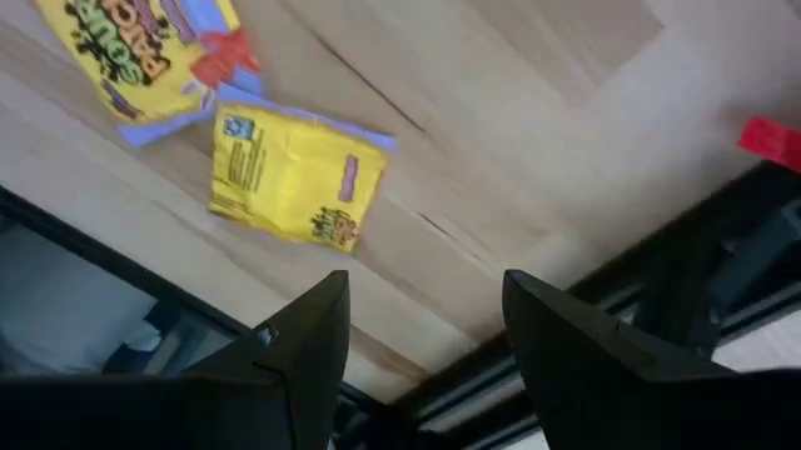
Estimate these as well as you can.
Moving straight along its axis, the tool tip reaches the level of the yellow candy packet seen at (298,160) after 93 mm.
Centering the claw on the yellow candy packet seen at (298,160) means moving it 58 mm left and 16 mm up.
